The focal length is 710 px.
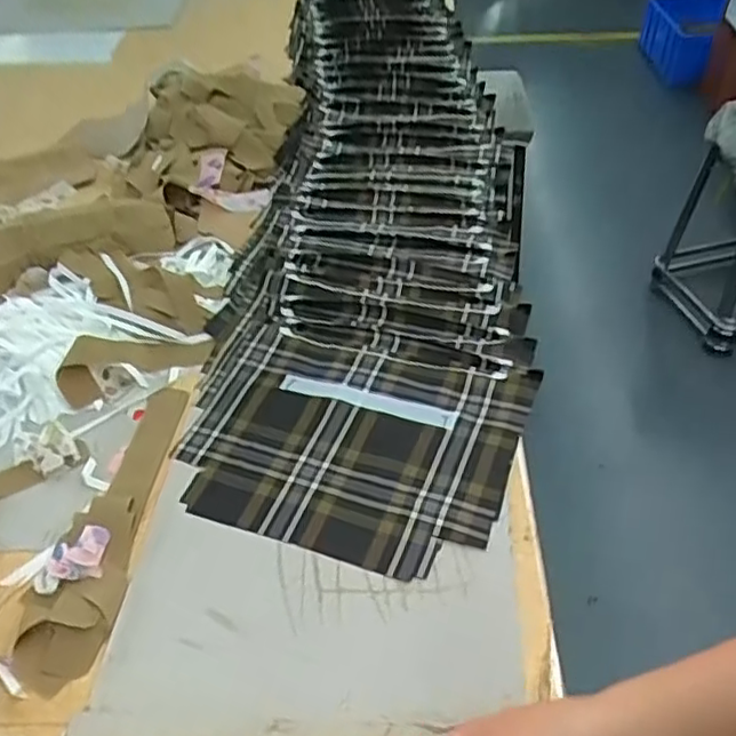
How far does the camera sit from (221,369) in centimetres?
86.1

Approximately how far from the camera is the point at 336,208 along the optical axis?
107.7 centimetres

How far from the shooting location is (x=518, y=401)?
2.554 feet

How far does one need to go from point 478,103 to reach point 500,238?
0.382m

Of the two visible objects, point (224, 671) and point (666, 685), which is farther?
point (224, 671)

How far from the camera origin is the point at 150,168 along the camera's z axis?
3.625ft

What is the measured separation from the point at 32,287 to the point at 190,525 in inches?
16.65

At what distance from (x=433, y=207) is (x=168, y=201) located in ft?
1.294

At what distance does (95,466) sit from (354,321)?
34.9 centimetres

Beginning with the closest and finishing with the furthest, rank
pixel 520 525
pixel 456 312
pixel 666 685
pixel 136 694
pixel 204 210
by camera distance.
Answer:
pixel 666 685, pixel 136 694, pixel 520 525, pixel 456 312, pixel 204 210

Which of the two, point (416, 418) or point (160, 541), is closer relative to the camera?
point (160, 541)

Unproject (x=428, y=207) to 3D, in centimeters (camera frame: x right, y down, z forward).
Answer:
(8.7, -23.3, 104.5)

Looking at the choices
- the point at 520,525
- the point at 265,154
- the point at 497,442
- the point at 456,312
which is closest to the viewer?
the point at 520,525

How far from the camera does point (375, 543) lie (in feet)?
2.230

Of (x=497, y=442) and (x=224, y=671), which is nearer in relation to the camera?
(x=224, y=671)

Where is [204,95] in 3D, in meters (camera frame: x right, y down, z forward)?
(-0.269, -0.445, 1.186)

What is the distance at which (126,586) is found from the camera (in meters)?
0.648

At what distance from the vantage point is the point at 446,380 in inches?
31.98

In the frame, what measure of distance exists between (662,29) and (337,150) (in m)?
1.339

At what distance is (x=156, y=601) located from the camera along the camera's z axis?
641 millimetres

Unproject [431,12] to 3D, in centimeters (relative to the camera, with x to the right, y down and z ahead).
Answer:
(13.5, -75.7, 155.3)

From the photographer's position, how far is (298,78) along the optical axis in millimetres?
1379

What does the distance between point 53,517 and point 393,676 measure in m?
0.380
